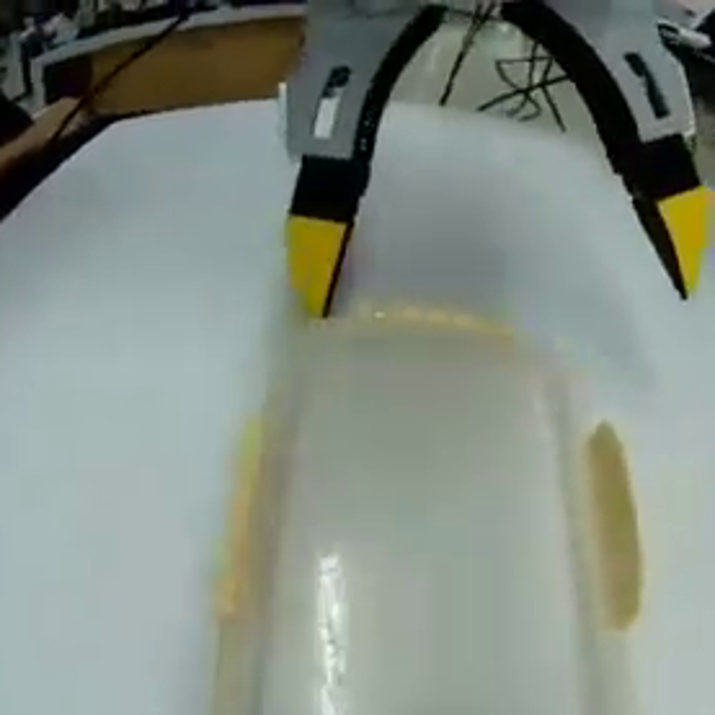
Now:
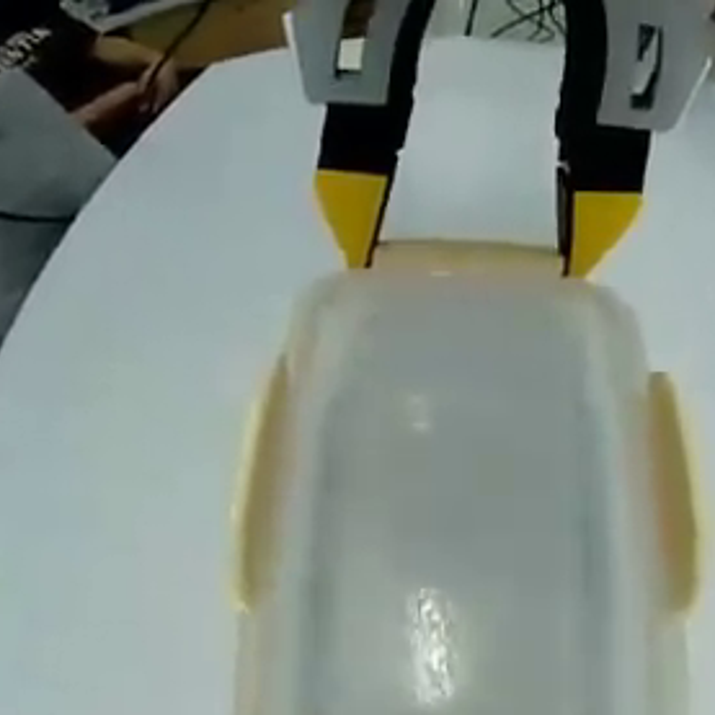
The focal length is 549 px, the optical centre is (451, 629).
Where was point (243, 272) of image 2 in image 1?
[2, 713]
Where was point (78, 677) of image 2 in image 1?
out of view
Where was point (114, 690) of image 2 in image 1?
out of view
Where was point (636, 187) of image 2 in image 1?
moved
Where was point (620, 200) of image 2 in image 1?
moved
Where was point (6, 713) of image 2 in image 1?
out of view
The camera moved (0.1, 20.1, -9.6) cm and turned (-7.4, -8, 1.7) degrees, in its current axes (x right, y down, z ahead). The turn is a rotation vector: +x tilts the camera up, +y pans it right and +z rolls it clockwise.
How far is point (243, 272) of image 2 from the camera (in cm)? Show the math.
Match in image 1: (2, 713)
Lens distortion: too large to triangulate
Estimated depth ≈ 23.0 cm
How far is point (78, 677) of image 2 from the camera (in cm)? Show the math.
Match in image 1: out of view, so can't triangulate
Estimated depth ≈ 18.5 cm
